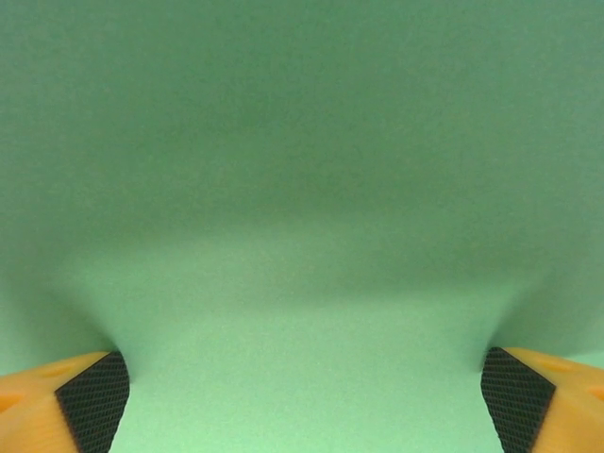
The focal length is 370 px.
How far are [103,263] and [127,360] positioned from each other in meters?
0.030

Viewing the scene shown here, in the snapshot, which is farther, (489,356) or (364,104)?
(489,356)

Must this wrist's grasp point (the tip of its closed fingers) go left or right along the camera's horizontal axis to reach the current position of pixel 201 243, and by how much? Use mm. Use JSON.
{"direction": "left", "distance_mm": 21}

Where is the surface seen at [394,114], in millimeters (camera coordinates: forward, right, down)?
(63, 16, -19)

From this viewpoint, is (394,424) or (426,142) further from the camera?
(394,424)

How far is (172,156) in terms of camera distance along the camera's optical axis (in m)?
0.066

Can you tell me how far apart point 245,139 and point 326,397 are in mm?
74

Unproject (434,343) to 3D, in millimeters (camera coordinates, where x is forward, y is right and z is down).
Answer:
(91, 34, 29)

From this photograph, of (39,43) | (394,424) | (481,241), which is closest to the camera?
(39,43)

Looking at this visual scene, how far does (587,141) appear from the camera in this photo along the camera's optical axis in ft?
0.217

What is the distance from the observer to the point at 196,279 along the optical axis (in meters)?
0.080

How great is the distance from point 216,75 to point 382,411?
0.097 m

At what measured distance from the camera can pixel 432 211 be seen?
7.3cm

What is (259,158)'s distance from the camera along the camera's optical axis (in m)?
0.066

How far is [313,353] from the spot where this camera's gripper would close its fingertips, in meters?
0.005

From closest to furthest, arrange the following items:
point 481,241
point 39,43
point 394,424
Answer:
point 39,43 < point 481,241 < point 394,424

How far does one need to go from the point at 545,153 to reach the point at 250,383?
85 mm

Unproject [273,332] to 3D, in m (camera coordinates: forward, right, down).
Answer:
(0.088, -0.006, 0.025)

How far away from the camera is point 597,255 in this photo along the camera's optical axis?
3.11 inches

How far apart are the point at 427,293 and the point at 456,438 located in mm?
61

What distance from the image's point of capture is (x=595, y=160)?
0.068 metres

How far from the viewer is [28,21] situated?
5.5 centimetres

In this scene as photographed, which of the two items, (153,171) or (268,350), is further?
(268,350)

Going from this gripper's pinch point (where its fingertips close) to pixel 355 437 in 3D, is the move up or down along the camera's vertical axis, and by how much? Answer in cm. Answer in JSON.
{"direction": "down", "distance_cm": 2.8}

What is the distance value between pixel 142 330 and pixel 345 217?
2.16 inches

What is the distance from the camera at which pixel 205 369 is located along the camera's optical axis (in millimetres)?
94

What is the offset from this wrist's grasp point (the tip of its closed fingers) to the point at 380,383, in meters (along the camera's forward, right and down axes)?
(0.006, 0.021, 0.006)
